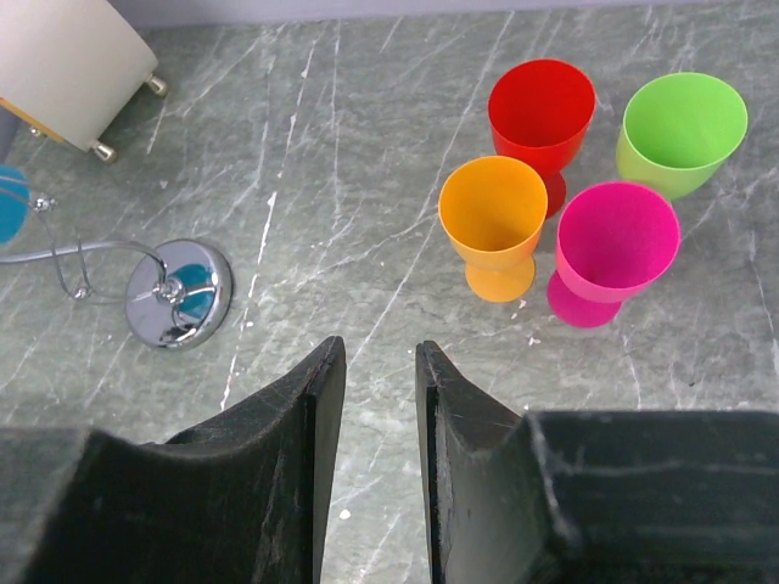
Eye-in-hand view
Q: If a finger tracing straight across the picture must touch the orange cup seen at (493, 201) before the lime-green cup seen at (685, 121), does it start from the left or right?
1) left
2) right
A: 1
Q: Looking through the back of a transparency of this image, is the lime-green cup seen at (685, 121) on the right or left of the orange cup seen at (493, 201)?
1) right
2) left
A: 2
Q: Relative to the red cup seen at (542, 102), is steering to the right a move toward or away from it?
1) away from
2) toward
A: 2
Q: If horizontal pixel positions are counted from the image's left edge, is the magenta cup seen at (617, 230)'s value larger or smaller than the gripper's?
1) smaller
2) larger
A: 2
